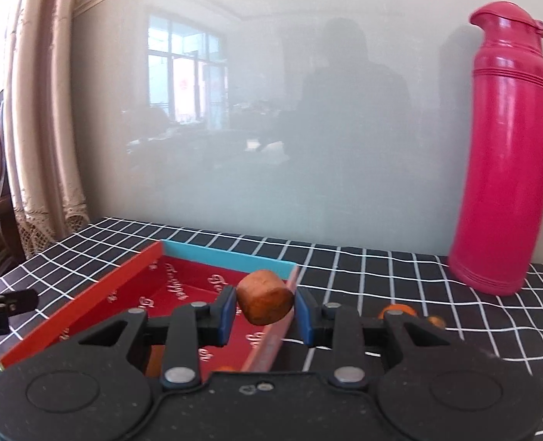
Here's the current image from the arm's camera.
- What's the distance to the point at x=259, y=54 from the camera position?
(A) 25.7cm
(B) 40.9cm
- (B) 40.9cm
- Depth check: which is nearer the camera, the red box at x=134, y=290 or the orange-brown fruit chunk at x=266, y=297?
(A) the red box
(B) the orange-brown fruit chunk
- (B) the orange-brown fruit chunk
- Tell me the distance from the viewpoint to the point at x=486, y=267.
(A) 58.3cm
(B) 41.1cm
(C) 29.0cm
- (C) 29.0cm
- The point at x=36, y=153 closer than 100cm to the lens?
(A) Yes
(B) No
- (A) Yes
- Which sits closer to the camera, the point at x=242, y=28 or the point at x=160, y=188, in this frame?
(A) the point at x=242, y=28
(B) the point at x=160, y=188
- (A) the point at x=242, y=28
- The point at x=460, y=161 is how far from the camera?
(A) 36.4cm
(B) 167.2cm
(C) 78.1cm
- (A) 36.4cm
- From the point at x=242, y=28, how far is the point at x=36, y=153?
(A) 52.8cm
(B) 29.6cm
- (A) 52.8cm
